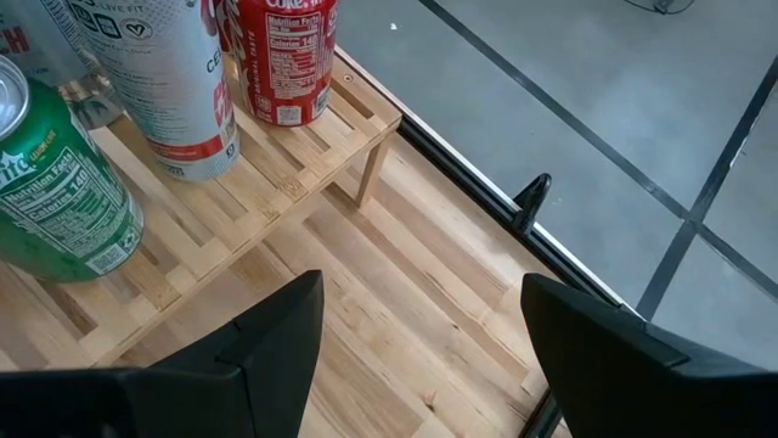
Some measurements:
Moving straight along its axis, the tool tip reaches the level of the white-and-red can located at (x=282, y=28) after 14.5cm.
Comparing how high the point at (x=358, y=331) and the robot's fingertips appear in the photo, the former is lower.
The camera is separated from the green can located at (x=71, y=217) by 17.9cm.
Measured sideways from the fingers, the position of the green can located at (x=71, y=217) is 16.1cm to the left.
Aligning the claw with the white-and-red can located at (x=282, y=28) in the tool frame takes 7.4cm to the left and 7.8cm up.
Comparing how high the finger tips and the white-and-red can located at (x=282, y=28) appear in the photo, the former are lower.
